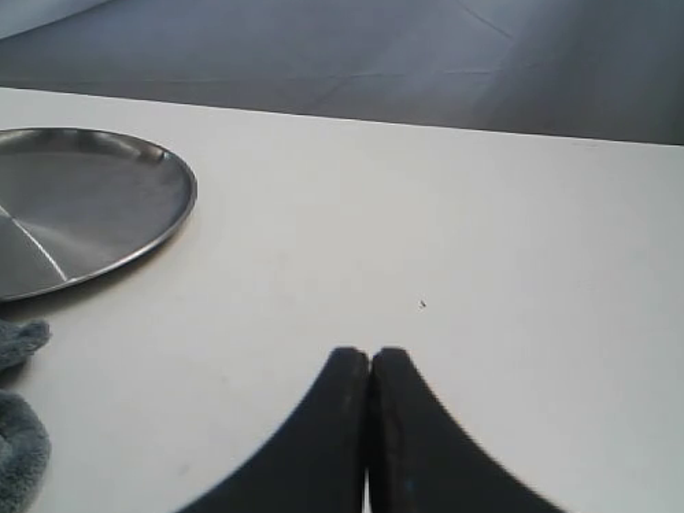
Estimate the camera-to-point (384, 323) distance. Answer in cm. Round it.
36 cm.
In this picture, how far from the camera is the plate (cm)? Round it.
44 cm.
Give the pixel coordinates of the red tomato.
Not in frame.
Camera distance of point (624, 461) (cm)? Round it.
29 cm.
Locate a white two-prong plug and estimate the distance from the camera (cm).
White two-prong plug not visible.
